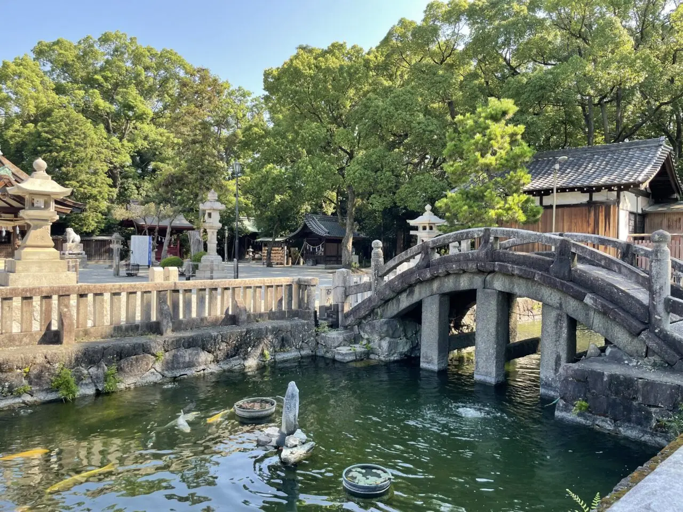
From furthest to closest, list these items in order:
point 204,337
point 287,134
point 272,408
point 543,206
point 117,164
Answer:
point 117,164
point 287,134
point 543,206
point 204,337
point 272,408

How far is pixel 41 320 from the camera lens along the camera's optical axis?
31.4ft

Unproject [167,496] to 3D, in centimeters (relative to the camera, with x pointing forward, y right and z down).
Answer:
(601, -224, 310)

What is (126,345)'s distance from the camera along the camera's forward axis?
9.98m

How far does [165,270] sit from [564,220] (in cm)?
1552

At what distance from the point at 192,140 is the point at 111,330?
21.4m

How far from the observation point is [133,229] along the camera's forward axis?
144ft

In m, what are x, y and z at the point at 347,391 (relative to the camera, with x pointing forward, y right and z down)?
(10.51, 0.14, 3.05)

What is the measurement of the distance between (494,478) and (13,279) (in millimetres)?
11560

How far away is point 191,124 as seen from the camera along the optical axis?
29828 millimetres

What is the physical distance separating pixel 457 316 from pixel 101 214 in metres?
34.8

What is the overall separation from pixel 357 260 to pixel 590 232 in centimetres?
2424

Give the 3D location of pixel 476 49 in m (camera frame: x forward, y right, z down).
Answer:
(27.50, 7.95, -12.16)

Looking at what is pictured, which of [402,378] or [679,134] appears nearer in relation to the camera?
[402,378]

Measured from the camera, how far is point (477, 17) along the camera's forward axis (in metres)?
28.1

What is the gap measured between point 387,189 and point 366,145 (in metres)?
3.97

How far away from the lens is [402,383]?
11.2 m

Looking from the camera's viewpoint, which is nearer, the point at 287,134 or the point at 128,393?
the point at 128,393

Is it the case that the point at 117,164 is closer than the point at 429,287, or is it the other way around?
the point at 429,287

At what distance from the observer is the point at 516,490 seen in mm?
6367

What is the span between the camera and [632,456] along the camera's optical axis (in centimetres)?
714

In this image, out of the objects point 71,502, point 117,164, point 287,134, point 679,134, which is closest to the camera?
point 71,502

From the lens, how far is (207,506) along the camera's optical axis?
584 cm
